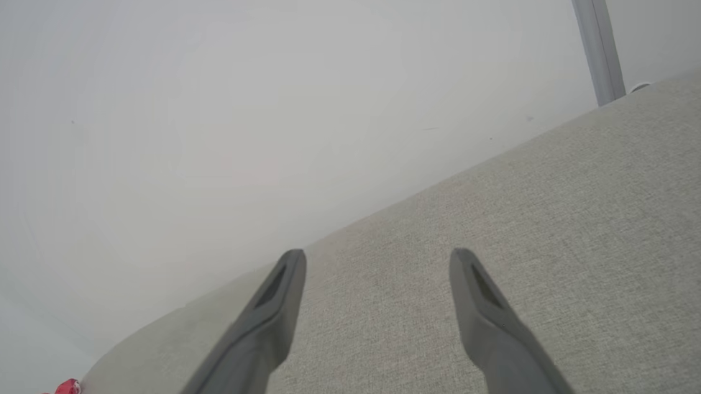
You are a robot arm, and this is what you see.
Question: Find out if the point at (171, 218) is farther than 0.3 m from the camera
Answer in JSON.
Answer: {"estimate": true}

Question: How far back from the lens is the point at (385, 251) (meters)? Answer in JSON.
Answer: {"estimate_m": 0.370}

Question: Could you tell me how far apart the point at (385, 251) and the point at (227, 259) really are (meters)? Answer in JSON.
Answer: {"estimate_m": 0.470}

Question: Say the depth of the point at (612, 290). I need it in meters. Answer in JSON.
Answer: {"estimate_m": 0.206}

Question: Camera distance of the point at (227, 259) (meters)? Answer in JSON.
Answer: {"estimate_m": 0.736}

